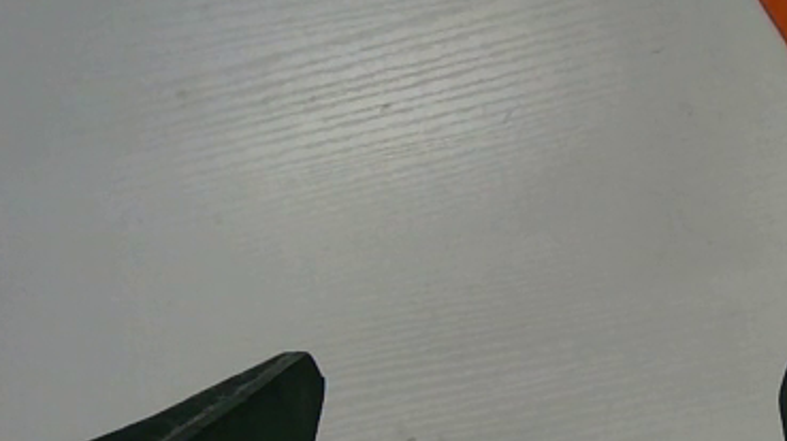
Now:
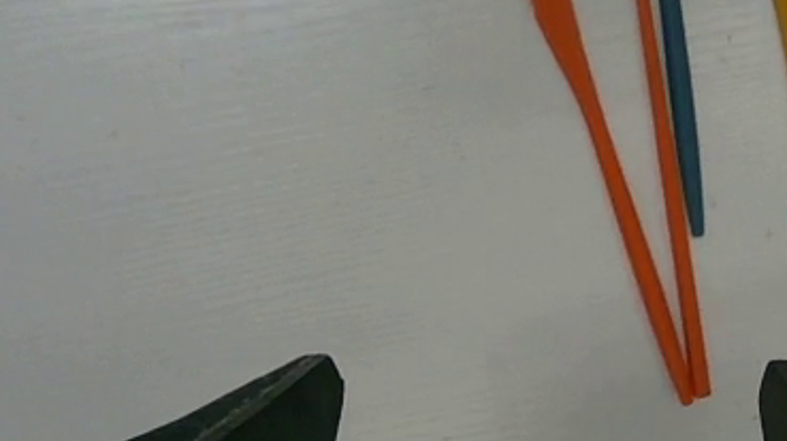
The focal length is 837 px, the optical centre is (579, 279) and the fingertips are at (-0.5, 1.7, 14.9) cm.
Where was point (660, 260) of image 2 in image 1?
out of view
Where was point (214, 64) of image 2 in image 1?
[471, 42]
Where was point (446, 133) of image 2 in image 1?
[674, 92]
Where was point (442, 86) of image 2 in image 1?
[669, 50]
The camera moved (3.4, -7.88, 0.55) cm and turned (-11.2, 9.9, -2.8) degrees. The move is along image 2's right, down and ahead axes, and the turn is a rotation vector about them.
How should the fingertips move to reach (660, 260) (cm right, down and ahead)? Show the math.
Match in image 1: out of view, so can't triangulate
Estimated depth ~ 31.1 cm
Right of the camera = (x - centre x) * depth / focal length = (660 - 579) * 31.1 / 837 = 3.0 cm
Down from the camera = (y - centre y) * depth / focal length = (260 - 279) * 31.1 / 837 = -0.7 cm
Offset = (right, down, depth) - fingertips = (3.0, -0.7, 31.1) - (-0.5, 1.7, 14.9) = (3.5, -2.4, 16.2) cm
Between the fingers? no
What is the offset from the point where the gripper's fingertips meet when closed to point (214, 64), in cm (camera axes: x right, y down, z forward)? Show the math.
Match in image 1: (471, 42)
Lens distortion: small
Corrected for the turn = (471, 42) rotated by (11.2, -9.9, 2.8) degrees = (321, -171)
Shift in y = -171 - 64 = -235 px
Pixels from centre = -171 - 279 = -450 px
Depth = (focal length * move down - pixels from centre * move ahead) / shift = (837 * (-7.88) - (-450) * 0.55) / (-235) = (-6595.56 - (-247.5)) / (-235) = -6348.06 / (-235) = 27.0 cm
Right of the camera = (x - centre x) * depth / focal length = (214 - 579) * 27.0 / 837 = -11.8 cm
Down from the camera = (y - centre y) * depth / focal length = (64 - 279) * 27.0 / 837 = -6.9 cm
Offset = (right, down, depth) - fingertips = (-11.8, -6.9, 27.0) - (-0.5, 1.7, 14.9) = (-11.3, -8.6, 12.1) cm
Between the fingers? no
